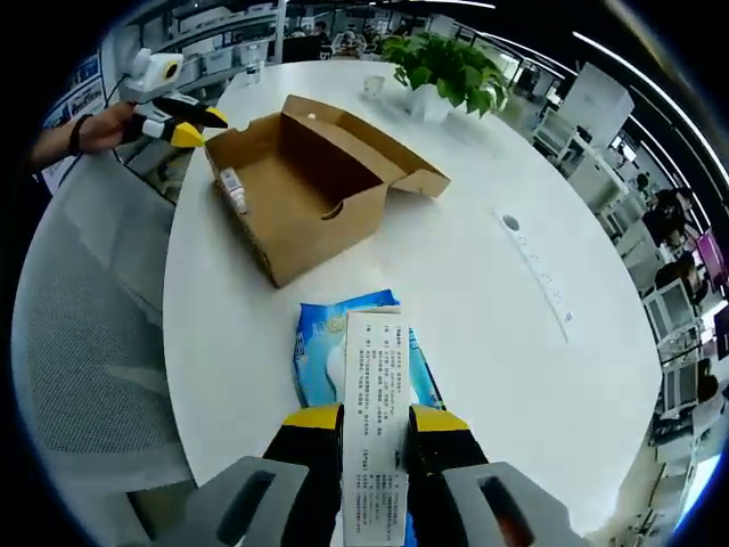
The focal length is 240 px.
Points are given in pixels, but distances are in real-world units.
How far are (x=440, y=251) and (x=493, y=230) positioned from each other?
0.137 metres

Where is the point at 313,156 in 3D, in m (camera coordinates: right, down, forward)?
(-0.098, -0.217, 0.331)

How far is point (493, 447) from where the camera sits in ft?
0.727

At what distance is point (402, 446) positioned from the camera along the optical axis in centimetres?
8.3

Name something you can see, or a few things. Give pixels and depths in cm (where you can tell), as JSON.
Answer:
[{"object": "potted plant", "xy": [439, 68]}, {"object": "white carton", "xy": [375, 399], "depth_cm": 9.0}, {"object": "blue wipes pack", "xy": [337, 349], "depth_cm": 21.5}]

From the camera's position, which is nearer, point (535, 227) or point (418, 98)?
point (535, 227)

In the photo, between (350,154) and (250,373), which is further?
(350,154)

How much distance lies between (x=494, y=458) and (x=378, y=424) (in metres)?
0.243

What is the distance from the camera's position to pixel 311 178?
360mm

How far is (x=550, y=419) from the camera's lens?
0.245 meters

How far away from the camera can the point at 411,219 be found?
1.166 feet

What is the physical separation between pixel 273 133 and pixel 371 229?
28.6 cm

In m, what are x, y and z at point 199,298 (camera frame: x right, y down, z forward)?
(-0.219, 0.006, 0.243)

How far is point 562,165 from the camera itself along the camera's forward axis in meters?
2.044

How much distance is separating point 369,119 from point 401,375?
2.125ft

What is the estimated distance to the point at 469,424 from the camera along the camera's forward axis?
9.17 inches

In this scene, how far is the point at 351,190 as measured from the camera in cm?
30.8

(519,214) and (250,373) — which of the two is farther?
(519,214)
